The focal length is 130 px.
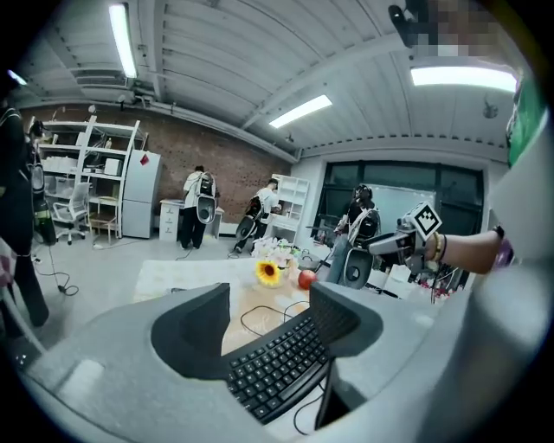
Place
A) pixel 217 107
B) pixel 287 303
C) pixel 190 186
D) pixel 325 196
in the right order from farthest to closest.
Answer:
pixel 325 196
pixel 217 107
pixel 190 186
pixel 287 303

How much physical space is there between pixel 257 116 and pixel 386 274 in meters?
3.88

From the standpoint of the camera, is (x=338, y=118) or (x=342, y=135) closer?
(x=338, y=118)

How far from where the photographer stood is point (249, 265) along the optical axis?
0.62 m

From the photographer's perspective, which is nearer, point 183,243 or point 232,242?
point 183,243

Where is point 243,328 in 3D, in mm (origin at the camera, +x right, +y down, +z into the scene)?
(-75, 279, 268)

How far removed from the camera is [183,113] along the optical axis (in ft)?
6.15

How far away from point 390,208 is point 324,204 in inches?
65.88

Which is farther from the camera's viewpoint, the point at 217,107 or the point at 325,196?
the point at 325,196

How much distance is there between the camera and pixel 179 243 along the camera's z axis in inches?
84.61

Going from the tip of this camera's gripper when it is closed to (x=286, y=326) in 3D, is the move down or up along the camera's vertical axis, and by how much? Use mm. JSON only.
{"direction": "down", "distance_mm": 217}

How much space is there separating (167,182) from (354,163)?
4.40 m

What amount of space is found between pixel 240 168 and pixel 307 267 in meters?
2.79

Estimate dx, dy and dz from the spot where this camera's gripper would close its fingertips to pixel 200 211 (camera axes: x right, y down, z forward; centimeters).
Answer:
(-115.4, -16.1, 178.1)

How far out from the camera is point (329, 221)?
3.30m

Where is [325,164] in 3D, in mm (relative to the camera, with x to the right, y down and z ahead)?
(1450, -1489, 3324)

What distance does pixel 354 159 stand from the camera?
276.5 cm

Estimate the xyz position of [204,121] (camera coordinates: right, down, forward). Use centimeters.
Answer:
(-144.4, -204.1, 218.1)

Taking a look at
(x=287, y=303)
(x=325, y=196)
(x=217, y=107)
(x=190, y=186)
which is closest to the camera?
(x=287, y=303)

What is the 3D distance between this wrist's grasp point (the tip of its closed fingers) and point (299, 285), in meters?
0.48

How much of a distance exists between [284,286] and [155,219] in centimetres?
314.2

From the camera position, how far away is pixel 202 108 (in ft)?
7.26

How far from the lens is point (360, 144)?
7.610ft

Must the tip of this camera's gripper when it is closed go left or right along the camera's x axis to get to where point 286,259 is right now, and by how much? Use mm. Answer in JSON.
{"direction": "right", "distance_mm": 42}

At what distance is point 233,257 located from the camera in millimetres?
2310

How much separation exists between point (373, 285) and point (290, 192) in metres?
2.85

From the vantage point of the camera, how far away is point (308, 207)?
134.19 inches
